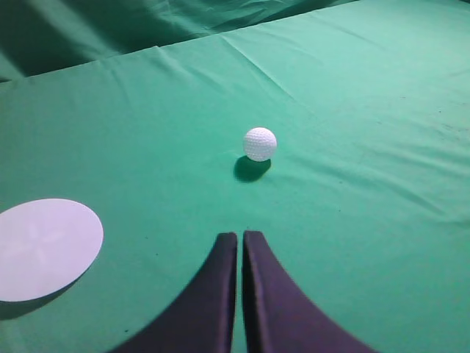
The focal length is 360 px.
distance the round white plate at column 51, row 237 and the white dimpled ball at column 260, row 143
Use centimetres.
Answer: 23.5 centimetres
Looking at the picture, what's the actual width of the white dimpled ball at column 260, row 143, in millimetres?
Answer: 37 millimetres
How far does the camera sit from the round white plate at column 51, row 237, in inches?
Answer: 14.1 inches
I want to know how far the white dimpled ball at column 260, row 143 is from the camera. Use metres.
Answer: 0.410 metres
